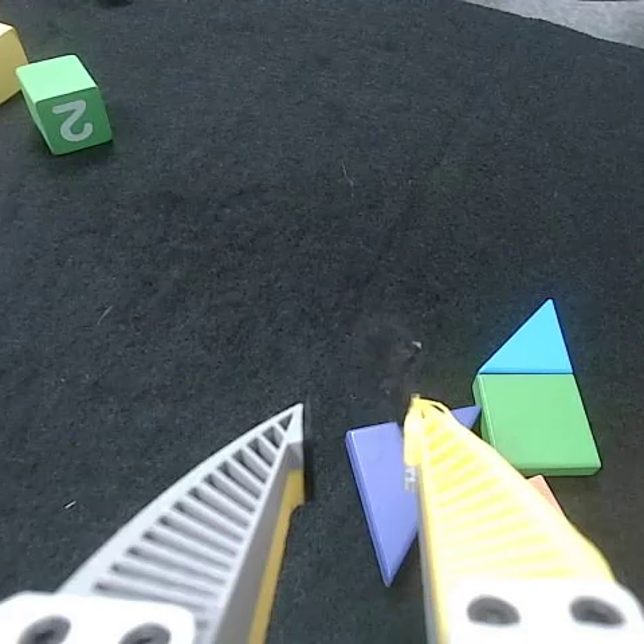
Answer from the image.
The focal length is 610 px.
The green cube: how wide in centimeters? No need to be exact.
I'd put it at 3 cm.
